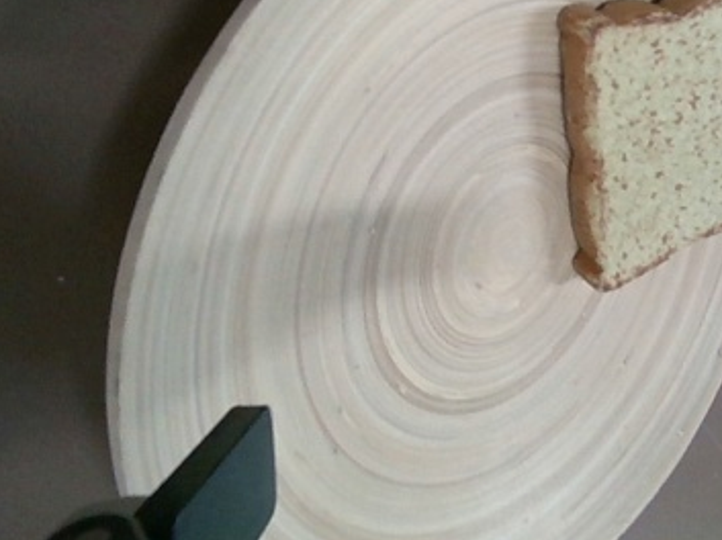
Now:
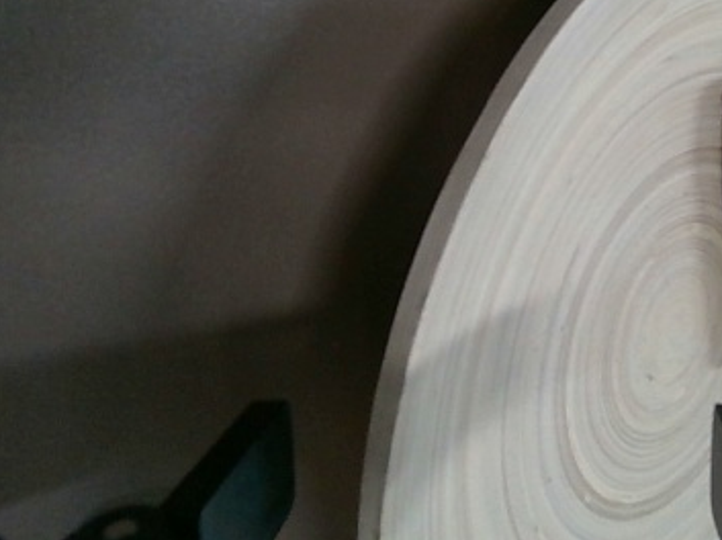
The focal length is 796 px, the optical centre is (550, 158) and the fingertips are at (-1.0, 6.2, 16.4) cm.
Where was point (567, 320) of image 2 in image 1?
[375, 221]
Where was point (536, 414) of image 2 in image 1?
[339, 304]
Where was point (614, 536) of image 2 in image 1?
[433, 427]
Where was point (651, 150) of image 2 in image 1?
[471, 69]
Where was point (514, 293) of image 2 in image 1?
[302, 189]
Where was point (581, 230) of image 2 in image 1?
[389, 138]
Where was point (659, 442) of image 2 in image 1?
[489, 347]
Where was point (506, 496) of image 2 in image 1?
[302, 375]
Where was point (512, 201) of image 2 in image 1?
[282, 101]
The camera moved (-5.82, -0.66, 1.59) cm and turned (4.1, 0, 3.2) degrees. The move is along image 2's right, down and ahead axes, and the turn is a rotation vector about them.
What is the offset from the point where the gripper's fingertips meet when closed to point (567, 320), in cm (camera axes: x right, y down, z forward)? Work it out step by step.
Match in image 1: (375, 221)
Lens distortion: small
Corrected for the turn = (375, 221) rotated by (-4.1, 0, -3.2) degrees = (379, 289)
Disparity in x = 379 - 567 = -188 px
Pixels from centre = 379 - 550 = -171 px
Depth = (focal length * move right - pixels from centre * move ahead) / disparity = (796 * (-5.82) - (-171) * 1.59) / (-188) = (-4632.72 - (-271.89)) / (-188) = -4360.83 / (-188) = 23.2 cm
Right of the camera = (x - centre x) * depth / focal length = (567 - 550) * 23.2 / 796 = 0.5 cm
Down from the camera = (y - centre y) * depth / focal length = (320 - 158) * 23.2 / 796 = 4.7 cm
Offset = (right, down, depth) - fingertips = (0.5, 4.7, 23.2) - (-1.0, 6.2, 16.4) = (1.5, -1.5, 6.8) cm
Is that point where the fingertips would close? no
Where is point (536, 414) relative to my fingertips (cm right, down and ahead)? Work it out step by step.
Match in image 1: (339, 304)
Lens distortion: small
Corrected for the turn = (339, 304) rotated by (-4.1, 0, -3.2) degrees = (346, 376)
Disparity in x = 346 - 536 = -190 px
Pixels from centre = 346 - 550 = -204 px
Depth = (focal length * move right - pixels from centre * move ahead) / disparity = (796 * (-5.82) - (-204) * 1.59) / (-190) = (-4632.72 - (-324.36)) / (-190) = -4308.36 / (-190) = 22.7 cm
Right of the camera = (x - centre x) * depth / focal length = (536 - 550) * 22.7 / 796 = -0.4 cm
Down from the camera = (y - centre y) * depth / focal length = (414 - 158) * 22.7 / 796 = 7.3 cm
Offset = (right, down, depth) - fingertips = (-0.4, 7.3, 22.7) - (-1.0, 6.2, 16.4) = (0.6, 1.1, 6.3) cm
Is that point where the fingertips would close? no
